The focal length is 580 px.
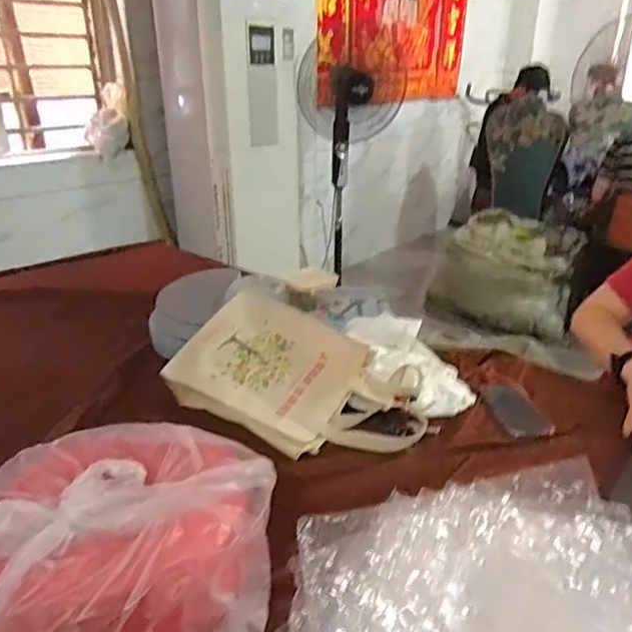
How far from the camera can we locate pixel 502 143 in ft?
8.528

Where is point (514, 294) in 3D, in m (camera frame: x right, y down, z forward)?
(0.819, -0.086, 2.364)

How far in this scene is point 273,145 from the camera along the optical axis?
216.4cm

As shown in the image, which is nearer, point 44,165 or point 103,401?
point 103,401

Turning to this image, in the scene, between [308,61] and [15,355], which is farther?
[308,61]

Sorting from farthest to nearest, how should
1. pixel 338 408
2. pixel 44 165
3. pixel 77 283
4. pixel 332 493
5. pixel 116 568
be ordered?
pixel 44 165 > pixel 77 283 > pixel 338 408 > pixel 332 493 > pixel 116 568

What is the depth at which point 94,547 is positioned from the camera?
1.864 feet

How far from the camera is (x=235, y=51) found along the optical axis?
1.934 m

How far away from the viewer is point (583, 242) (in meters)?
2.413

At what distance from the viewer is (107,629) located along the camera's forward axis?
52.7cm

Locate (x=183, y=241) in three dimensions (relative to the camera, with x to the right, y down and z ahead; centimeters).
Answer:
(-53.9, -30.2, 237.8)

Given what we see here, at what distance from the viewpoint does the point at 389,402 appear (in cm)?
96.5

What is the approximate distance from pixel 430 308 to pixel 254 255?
3.044 ft

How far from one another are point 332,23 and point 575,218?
1.380m

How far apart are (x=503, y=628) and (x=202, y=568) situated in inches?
11.45

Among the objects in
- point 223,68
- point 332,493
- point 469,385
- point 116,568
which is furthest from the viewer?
point 223,68

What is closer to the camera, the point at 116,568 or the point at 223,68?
the point at 116,568

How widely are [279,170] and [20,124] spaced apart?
2.961ft

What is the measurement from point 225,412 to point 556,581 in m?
0.555

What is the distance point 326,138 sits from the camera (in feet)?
8.612

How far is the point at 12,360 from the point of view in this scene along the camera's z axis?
157.5cm

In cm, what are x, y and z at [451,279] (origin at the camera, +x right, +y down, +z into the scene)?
(60.6, -16.1, 257.6)

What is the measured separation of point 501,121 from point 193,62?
4.436 feet
